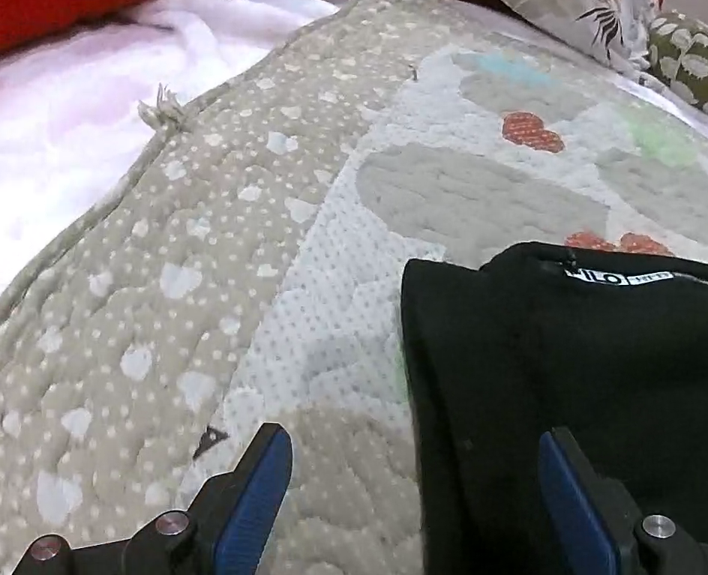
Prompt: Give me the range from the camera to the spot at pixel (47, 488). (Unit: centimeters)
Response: It's about 12 cm away.

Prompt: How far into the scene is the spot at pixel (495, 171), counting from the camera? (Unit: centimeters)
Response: Estimated at 25 cm.

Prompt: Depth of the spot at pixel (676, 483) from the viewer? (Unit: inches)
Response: Close to 5 in.

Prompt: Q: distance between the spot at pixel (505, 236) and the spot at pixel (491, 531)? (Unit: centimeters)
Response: About 14 cm.

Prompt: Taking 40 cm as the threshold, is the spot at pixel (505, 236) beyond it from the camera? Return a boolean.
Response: False

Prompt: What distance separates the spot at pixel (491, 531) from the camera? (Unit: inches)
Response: Looks like 5 in.

